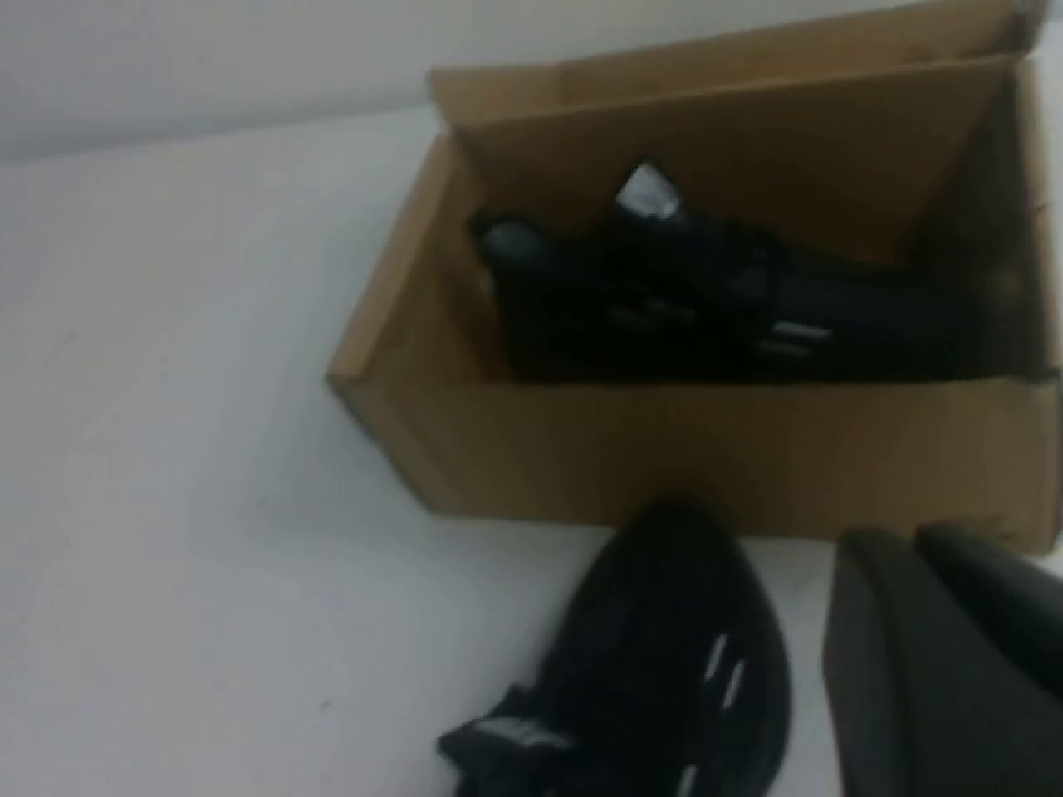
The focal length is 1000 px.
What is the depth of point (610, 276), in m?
0.543
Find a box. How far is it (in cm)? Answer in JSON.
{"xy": [698, 450], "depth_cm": 45.1}
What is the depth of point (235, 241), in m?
0.844
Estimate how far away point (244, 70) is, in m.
0.920
